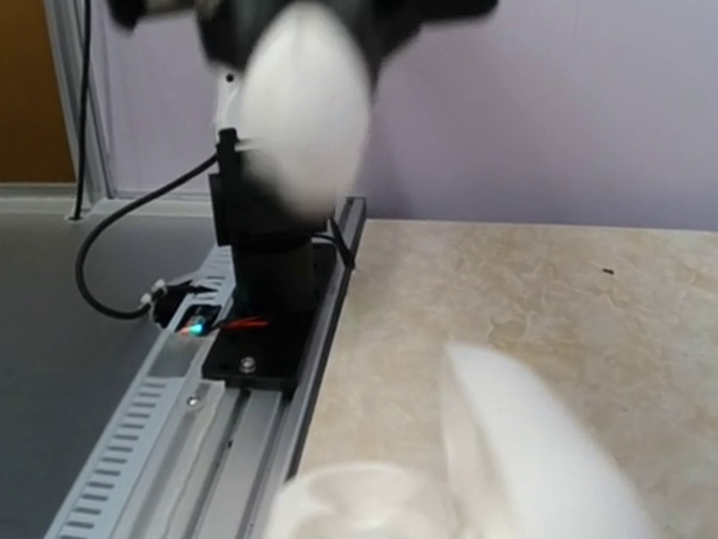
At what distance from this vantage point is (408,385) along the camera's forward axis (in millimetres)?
509

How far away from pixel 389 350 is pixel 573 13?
363 mm

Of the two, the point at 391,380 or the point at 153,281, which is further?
the point at 153,281

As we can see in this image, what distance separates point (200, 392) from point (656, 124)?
503mm

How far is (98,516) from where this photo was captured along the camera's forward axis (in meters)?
0.406

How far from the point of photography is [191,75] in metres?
0.730

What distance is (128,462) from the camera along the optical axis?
444mm

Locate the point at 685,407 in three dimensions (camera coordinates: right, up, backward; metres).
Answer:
(0.221, -0.093, -0.474)

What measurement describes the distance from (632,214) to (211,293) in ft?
1.436

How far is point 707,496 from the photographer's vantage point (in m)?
0.406

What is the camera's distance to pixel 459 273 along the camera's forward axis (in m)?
0.638

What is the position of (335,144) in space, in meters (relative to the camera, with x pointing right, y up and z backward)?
(-0.003, 0.015, -0.091)

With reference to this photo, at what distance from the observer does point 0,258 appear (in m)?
0.684

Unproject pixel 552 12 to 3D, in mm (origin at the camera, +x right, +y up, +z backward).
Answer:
(180, 239, -660)

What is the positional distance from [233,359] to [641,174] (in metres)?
0.458

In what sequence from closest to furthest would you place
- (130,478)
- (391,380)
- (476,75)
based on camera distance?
(130,478), (391,380), (476,75)

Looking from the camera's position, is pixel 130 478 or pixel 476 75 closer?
pixel 130 478

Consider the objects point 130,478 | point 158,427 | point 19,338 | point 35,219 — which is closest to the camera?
point 130,478

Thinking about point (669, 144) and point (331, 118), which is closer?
point (331, 118)

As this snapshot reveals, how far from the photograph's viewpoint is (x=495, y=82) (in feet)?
2.300

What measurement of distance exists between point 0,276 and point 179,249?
0.173 metres

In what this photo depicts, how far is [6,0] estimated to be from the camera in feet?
4.183

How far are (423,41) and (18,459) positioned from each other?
19.86 inches
